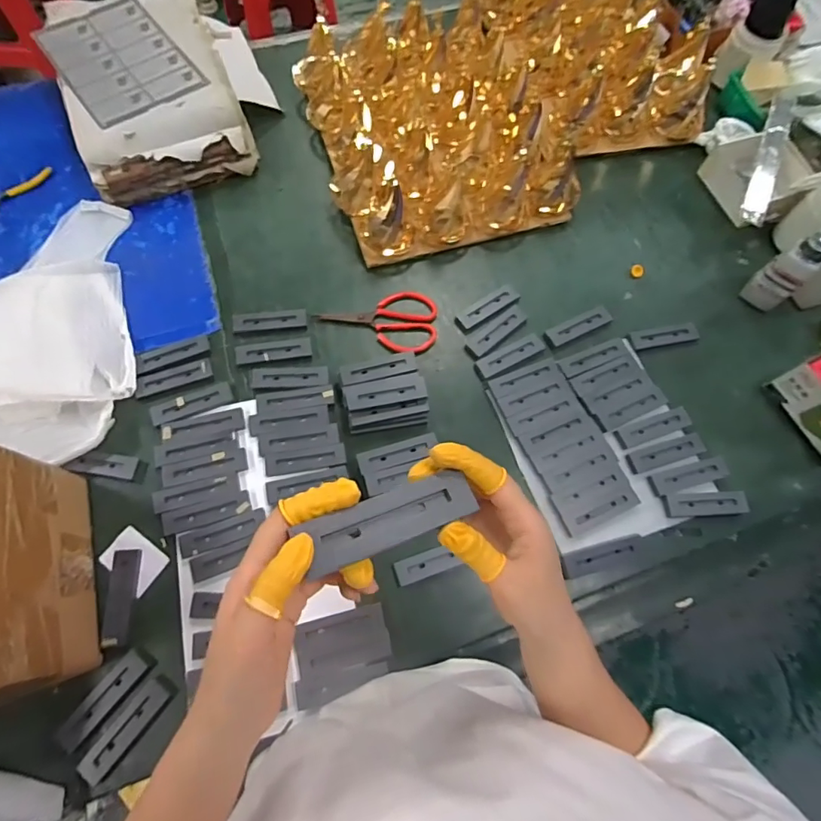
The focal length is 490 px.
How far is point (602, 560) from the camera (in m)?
0.622
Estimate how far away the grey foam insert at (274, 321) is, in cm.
73.1
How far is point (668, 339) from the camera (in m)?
0.745
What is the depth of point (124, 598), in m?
0.599
